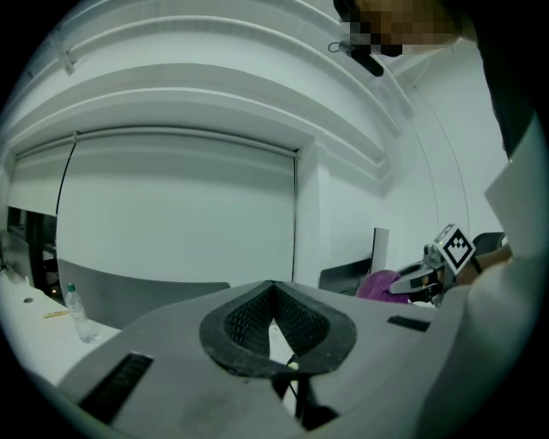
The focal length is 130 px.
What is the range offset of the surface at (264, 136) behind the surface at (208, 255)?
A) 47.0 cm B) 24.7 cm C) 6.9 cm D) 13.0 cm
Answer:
D) 13.0 cm
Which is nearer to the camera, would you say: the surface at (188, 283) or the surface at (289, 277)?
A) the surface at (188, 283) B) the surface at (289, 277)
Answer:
A) the surface at (188, 283)
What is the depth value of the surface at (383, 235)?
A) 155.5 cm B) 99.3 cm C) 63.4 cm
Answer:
C) 63.4 cm
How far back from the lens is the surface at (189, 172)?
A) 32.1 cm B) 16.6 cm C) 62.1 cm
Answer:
C) 62.1 cm
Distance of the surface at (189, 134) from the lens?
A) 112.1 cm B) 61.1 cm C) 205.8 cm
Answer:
B) 61.1 cm
